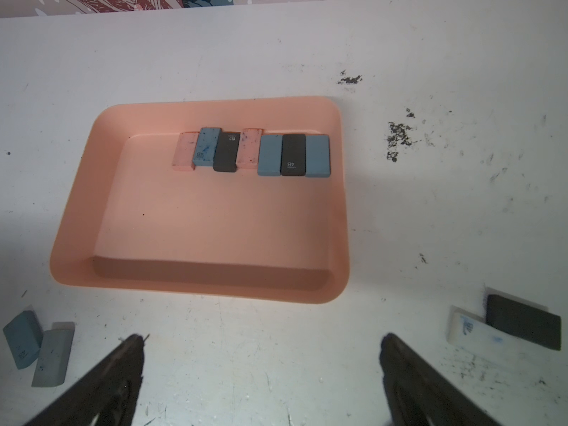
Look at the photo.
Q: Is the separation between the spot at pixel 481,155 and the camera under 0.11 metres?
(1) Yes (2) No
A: (2)
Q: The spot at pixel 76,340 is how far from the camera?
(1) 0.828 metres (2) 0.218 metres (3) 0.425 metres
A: (2)
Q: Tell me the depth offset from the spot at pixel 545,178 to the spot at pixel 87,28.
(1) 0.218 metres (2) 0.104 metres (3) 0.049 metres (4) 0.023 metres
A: (2)
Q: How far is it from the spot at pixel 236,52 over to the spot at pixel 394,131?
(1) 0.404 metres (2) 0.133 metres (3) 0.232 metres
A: (3)
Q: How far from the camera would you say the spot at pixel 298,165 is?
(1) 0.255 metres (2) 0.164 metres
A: (1)
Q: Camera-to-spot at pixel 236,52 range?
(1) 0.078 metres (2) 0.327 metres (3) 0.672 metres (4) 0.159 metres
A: (2)
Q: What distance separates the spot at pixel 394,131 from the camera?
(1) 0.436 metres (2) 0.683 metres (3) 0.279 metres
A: (3)
